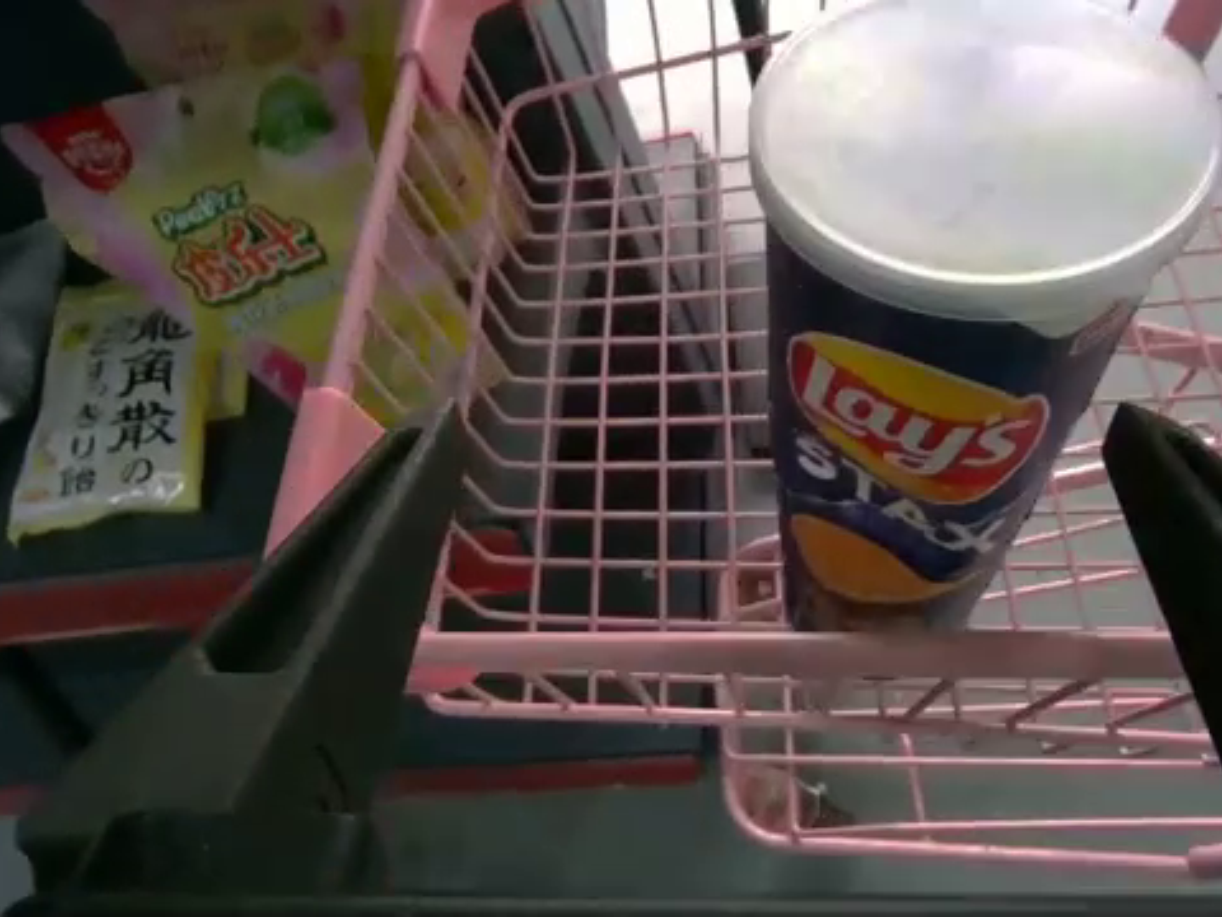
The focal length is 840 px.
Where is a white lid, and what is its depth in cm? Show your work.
Location: (989, 131)
Opposite edges: (752, 160), (1220, 160)
Span in the image = 1220 − 752 = 468 px
Real span ≈ 6.4 cm
Distance = focal length × real span / span in the image = 840 × 6.4 / 468 = 11.5 cm
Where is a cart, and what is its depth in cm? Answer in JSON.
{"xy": [994, 788], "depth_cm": 80.7}
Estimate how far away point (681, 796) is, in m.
0.818
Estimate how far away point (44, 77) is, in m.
0.521
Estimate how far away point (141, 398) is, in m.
0.513
